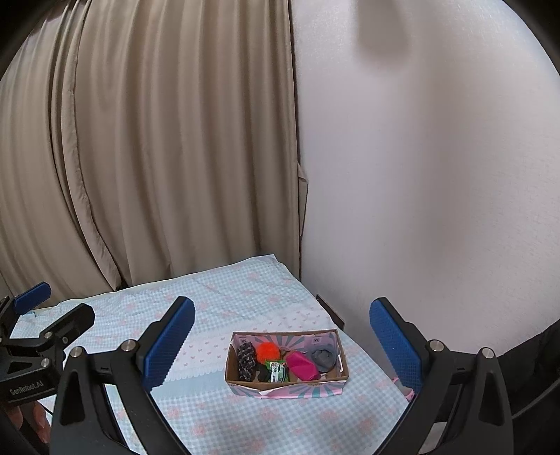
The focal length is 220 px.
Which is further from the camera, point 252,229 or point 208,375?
point 252,229

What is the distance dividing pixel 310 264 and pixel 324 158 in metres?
0.54

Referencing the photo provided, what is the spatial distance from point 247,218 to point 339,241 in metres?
0.45

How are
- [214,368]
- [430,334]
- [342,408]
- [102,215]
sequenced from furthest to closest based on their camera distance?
1. [102,215]
2. [214,368]
3. [430,334]
4. [342,408]

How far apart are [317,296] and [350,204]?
56.0 cm

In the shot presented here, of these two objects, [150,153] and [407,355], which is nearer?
[407,355]

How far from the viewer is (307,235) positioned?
1.07 metres

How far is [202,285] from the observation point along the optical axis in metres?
0.86

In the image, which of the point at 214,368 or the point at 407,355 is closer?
the point at 407,355

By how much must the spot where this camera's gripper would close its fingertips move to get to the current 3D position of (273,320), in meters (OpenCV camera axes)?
(-0.022, 0.258, 0.603)

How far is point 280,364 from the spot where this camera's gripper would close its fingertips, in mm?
490

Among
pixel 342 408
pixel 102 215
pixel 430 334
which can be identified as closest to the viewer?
pixel 342 408

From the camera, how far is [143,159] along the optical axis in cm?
75.8

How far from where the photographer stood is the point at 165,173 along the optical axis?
0.79 metres

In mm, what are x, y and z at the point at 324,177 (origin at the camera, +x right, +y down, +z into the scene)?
(181, -243, 835)

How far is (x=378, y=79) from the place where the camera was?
459mm

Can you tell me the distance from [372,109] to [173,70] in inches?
31.74

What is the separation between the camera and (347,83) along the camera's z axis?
572 millimetres

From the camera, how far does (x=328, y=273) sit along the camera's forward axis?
0.95 m

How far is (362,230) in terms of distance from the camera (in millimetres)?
702

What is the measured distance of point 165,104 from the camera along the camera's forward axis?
0.68 metres

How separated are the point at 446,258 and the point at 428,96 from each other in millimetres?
407

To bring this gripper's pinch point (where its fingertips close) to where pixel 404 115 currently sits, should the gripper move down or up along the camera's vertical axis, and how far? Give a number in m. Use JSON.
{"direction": "up", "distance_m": 0.361}

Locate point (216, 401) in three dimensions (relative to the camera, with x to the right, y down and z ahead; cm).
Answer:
(-17.5, 45.2, 44.6)

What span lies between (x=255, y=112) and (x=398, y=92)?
2.127 feet

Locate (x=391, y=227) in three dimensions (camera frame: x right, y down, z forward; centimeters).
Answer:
(33.1, -2.9, 58.2)

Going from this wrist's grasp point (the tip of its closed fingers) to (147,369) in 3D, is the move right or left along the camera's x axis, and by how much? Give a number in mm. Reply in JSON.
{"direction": "left", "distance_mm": 49}
